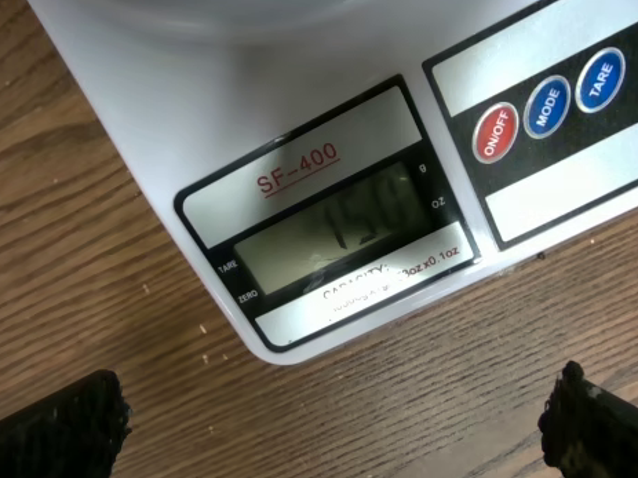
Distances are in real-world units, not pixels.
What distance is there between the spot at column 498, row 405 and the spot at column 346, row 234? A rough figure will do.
Roughly 8 cm in a straight line.
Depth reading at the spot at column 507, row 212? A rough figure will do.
I'd say 12 cm.
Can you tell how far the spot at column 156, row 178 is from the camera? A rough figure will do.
The depth is 12 cm.
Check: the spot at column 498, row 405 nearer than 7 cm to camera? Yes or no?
no
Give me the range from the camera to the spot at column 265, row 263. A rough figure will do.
Estimated at 13 cm.
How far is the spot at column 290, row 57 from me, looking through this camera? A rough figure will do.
11 cm, roughly.
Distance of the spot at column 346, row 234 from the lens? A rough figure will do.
Estimated at 12 cm.
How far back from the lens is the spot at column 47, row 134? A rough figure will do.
Maybe 14 cm.
